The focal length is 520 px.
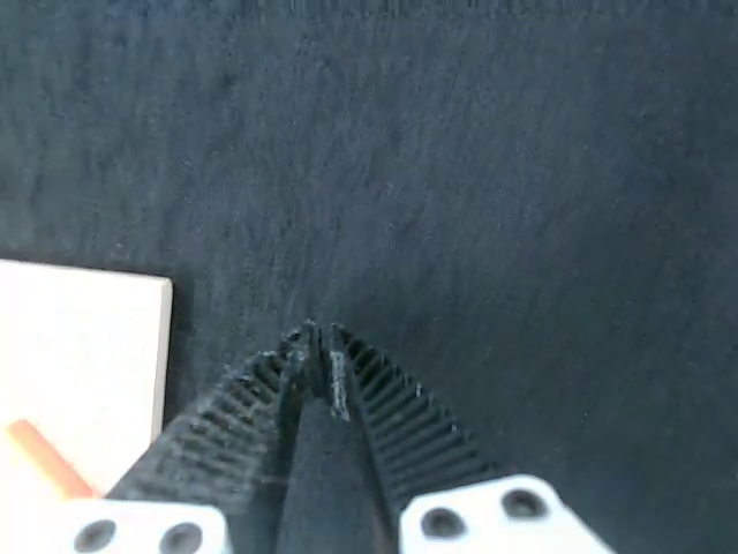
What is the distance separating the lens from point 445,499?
3.04 inches

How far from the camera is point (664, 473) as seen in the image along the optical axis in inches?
5.57

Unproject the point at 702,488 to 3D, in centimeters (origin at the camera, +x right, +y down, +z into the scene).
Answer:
(9.3, 6.0, 14.2)

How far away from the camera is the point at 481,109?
0.132 m

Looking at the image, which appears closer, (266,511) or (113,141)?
(266,511)

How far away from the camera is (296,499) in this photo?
0.450 ft

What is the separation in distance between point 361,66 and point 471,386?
8.6cm

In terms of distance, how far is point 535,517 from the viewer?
3.02 inches

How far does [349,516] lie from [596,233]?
0.098m

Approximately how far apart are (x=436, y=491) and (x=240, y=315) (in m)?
0.070

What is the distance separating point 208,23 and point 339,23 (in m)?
0.032

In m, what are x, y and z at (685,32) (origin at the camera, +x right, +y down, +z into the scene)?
(0.082, -0.060, 0.133)

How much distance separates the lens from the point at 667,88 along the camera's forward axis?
5.27 inches

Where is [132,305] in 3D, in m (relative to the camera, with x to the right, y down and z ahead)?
(-0.056, 0.009, 0.128)

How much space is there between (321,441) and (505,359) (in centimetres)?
5.3

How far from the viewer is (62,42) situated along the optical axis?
0.127 meters

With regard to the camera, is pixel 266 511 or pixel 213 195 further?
pixel 213 195

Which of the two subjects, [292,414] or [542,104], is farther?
[542,104]

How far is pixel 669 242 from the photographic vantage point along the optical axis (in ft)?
0.449

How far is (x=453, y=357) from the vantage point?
13.7cm

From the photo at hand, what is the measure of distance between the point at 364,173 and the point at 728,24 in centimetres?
10.1
